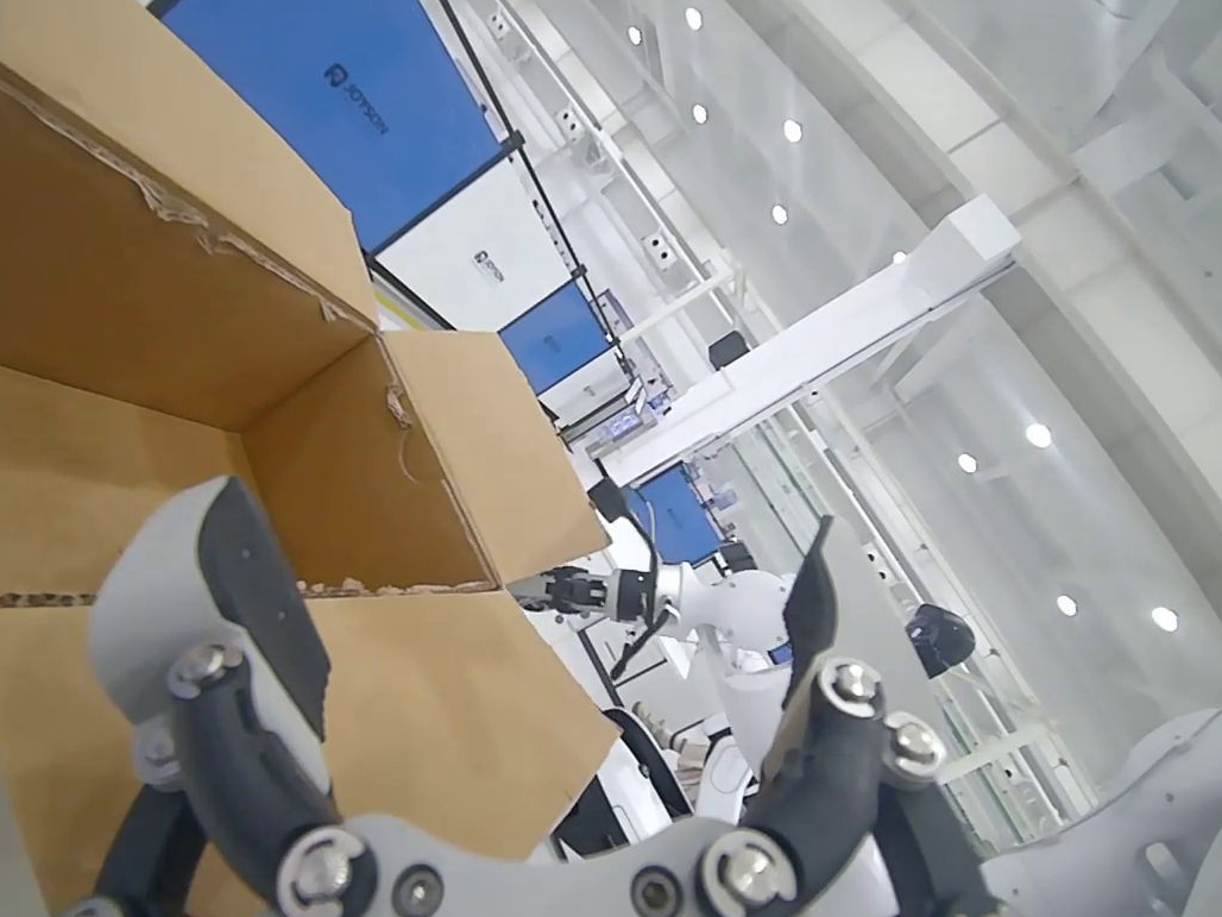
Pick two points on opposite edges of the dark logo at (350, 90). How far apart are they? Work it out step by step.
Physical span ≈ 34.3 cm
Opposite edges: (328, 67), (388, 128)
Span in the image = √((388 − 328)² + (128 − 67)²) = 86 px
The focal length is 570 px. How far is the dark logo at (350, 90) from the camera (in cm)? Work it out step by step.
Depth = focal length × physical span ÷ span in the image = 570 × 34.3 ÷ 86 = 227.3 cm
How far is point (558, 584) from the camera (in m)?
0.58
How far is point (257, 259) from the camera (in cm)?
33.9
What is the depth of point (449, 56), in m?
2.39
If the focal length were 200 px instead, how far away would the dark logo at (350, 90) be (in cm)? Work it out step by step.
Depth = focal length × physical span ÷ span in the image = 200 × 34.3 ÷ 86 = 79.8 cm
